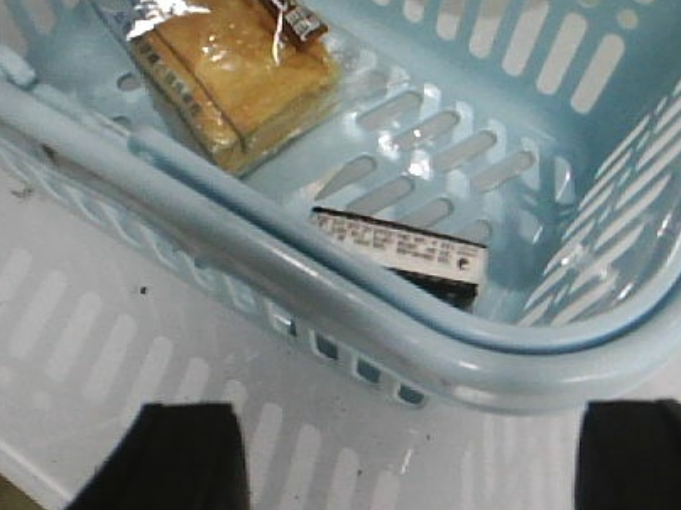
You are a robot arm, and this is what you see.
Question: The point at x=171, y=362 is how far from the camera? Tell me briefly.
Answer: Approximately 373 millimetres.

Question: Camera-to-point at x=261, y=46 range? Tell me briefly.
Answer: Depth: 378 millimetres.

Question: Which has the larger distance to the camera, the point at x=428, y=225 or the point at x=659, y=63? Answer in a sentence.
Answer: It would be the point at x=428, y=225.

